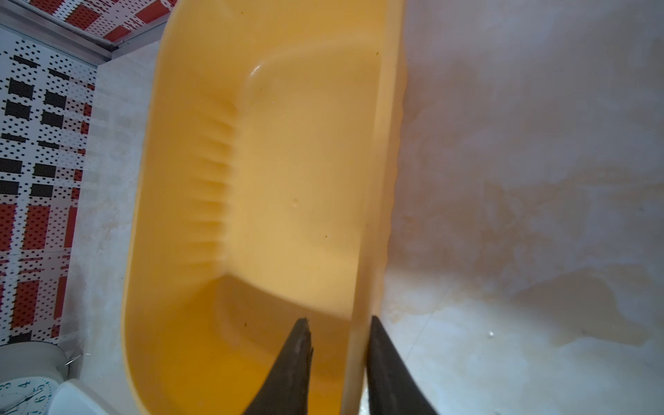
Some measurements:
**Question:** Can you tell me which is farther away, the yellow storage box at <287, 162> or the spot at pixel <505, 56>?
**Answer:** The yellow storage box at <287, 162> is the farther one.

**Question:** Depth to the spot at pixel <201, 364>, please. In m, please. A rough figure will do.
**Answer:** I'd estimate 0.16 m.

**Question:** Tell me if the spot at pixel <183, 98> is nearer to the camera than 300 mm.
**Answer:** Yes.

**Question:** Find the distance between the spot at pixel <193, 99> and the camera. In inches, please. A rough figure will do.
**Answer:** Roughly 7 in from the viewpoint.

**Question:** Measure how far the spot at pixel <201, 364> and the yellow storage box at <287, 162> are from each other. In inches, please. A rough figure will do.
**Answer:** I get 6 in.

